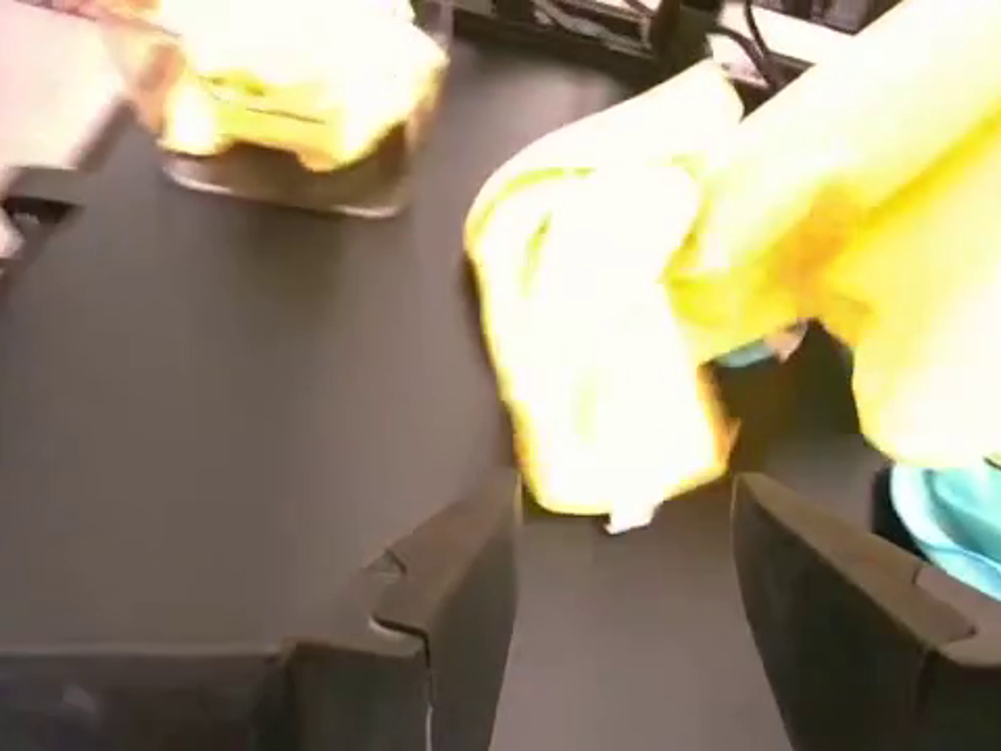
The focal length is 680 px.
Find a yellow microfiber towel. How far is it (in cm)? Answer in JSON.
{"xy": [912, 207], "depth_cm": 29.9}
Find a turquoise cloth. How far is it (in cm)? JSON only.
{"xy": [964, 512], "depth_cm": 37.6}
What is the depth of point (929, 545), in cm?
35.6
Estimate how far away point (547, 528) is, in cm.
33.7
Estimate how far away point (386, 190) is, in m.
0.42
